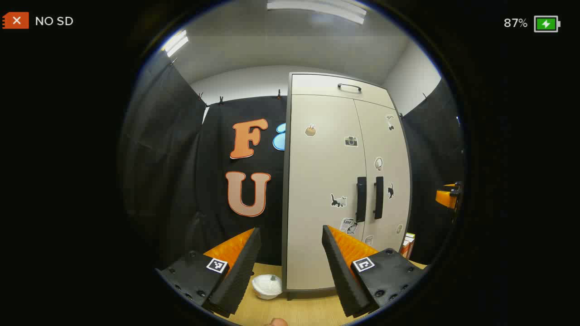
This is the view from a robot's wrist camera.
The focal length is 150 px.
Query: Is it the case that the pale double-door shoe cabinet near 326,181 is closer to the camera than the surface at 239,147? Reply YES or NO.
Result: YES
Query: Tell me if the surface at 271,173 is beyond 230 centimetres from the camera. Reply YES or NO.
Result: NO
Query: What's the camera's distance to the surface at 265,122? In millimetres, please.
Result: 1246 millimetres
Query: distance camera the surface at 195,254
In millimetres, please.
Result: 68 millimetres
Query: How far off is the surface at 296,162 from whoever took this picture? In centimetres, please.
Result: 51.3 centimetres
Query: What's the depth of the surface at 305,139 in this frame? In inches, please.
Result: 20.8 inches
